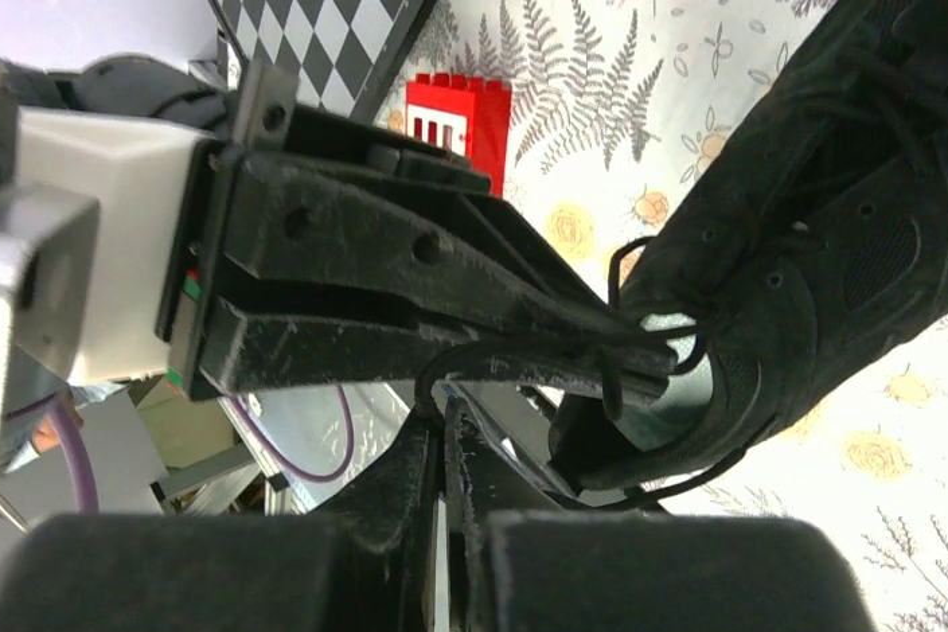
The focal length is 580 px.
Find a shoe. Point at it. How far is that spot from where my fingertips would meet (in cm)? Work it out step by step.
Where the fingertips would meet: at (443, 401), depth ≈ 14.9 cm
Shoe: at (815, 261), depth ≈ 17.3 cm
Forward = object depth - fingertip depth = 17.3 - 14.9 = 2.4 cm
Right of the fingertips ≈ 11.2 cm
Down from the fingertips ≈ -3.9 cm
Total distance = √(forward² + right² + down²) = √(2.4² + 11.2² + (-3.9)²) = 12.1 cm
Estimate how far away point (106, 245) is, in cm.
11.7
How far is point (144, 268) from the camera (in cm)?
12.6
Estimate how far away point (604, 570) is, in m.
0.031
